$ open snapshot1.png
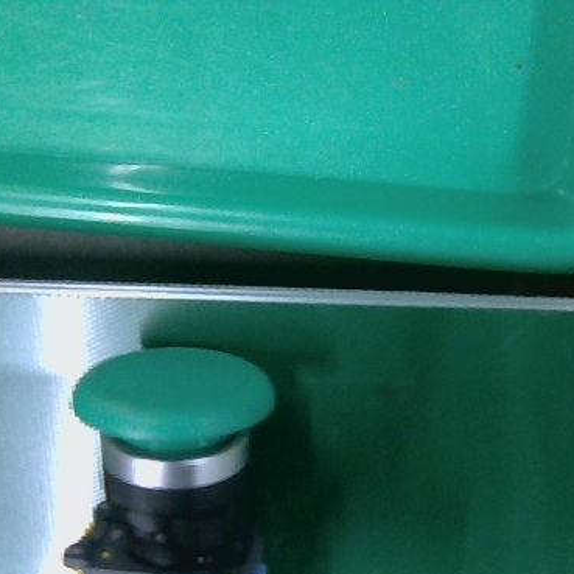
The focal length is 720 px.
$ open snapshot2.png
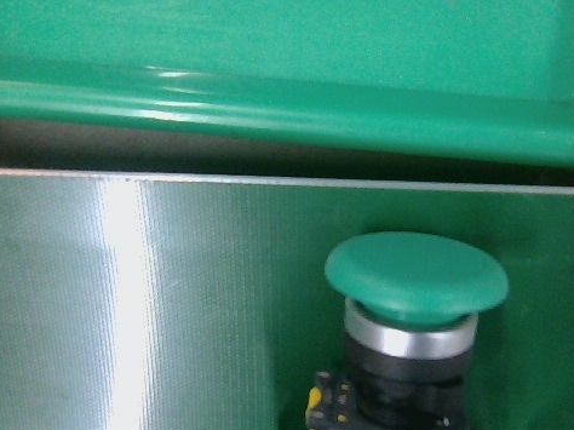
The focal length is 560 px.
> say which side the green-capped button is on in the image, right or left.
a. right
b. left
a
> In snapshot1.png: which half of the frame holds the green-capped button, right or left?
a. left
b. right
a
